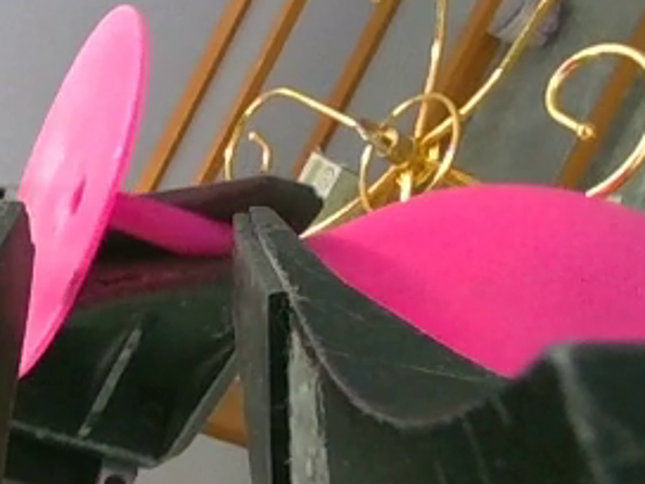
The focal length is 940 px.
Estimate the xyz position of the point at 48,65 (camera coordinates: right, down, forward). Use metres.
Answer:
(-0.257, -0.165, 0.843)

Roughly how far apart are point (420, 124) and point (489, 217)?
0.648 feet

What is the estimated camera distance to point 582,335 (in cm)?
19.4

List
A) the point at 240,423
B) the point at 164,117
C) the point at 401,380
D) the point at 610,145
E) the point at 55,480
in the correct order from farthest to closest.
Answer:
the point at 164,117 > the point at 610,145 > the point at 240,423 > the point at 55,480 > the point at 401,380

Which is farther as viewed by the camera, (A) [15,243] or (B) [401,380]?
(A) [15,243]

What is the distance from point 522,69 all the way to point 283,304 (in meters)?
0.79

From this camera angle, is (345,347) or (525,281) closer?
(345,347)

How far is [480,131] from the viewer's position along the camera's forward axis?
87.5cm

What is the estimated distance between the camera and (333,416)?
2.84 inches

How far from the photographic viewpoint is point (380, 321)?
0.10 m

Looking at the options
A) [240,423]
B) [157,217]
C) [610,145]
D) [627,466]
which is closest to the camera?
[627,466]

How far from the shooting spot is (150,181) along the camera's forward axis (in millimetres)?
680

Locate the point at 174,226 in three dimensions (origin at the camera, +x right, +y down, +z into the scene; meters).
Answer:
(-0.029, -0.003, 0.180)

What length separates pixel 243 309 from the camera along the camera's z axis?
13.1 centimetres

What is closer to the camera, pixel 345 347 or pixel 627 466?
pixel 627 466

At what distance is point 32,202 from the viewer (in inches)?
7.69

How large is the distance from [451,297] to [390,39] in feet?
2.19

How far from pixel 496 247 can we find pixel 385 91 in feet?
2.15

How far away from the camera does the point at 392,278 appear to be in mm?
193

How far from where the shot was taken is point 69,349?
0.21m

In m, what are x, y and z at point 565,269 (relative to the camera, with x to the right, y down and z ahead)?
(0.048, 0.005, 0.200)

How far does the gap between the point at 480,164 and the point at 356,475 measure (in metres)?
0.81

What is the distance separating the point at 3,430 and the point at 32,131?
0.76 meters
